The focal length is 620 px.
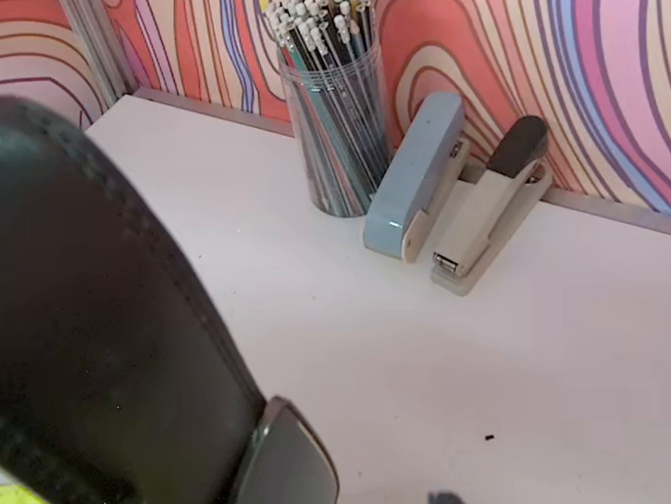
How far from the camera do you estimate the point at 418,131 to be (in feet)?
1.782

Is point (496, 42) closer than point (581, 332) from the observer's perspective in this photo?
No

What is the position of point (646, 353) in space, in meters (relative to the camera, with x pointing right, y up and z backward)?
(0.215, -0.062, -0.459)

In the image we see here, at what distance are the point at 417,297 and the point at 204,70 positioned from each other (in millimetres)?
386

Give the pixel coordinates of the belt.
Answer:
(14, 234)

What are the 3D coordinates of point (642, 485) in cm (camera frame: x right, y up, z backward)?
(18.4, -12.9, -40.8)

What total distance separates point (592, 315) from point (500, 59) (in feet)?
0.677

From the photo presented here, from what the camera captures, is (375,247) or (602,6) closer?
(602,6)

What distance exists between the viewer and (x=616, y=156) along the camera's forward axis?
534 mm

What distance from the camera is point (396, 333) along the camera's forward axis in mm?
496

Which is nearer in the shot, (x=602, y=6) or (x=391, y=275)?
(x=602, y=6)

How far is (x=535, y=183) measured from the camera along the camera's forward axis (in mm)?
541

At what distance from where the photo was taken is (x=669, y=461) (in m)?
0.415

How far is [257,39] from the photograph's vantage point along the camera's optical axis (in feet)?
2.118

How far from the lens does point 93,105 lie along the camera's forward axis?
2.592ft

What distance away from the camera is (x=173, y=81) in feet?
2.513

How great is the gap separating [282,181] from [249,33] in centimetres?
15.8

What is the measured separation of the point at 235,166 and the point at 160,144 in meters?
0.114
